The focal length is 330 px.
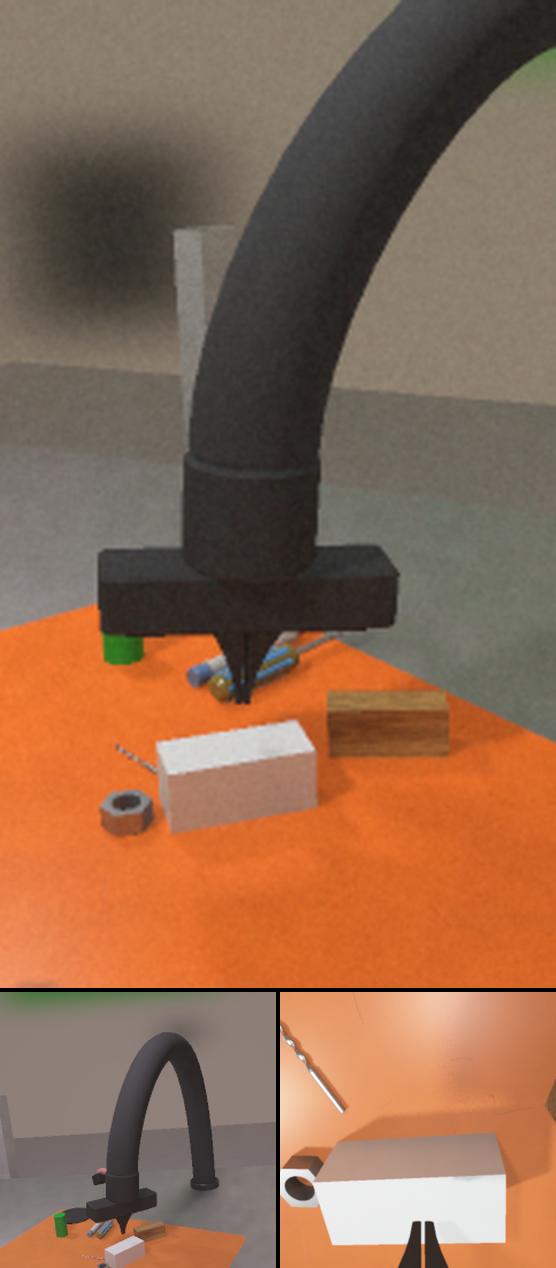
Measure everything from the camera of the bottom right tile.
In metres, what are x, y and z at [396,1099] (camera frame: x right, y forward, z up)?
(-0.011, 0.164, 0.015)

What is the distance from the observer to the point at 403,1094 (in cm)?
16.2

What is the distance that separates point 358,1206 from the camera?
0.151 metres

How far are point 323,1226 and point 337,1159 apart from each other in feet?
0.228

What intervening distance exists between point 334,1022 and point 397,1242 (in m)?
0.107

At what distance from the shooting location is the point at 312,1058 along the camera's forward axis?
158 mm

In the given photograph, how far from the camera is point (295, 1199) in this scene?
0.599 feet

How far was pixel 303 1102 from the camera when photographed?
6.66 inches

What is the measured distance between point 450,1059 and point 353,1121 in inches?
2.35

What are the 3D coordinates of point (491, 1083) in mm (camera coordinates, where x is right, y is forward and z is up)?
(35, 156, 22)

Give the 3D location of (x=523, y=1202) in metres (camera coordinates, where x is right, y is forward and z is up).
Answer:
(0.060, 0.187, -0.041)

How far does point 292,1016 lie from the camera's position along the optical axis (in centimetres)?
14.9

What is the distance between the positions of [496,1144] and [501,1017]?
0.057 metres

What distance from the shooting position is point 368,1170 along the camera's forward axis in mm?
150

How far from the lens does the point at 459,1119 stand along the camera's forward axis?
6.55 inches

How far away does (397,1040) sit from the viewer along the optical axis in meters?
0.150
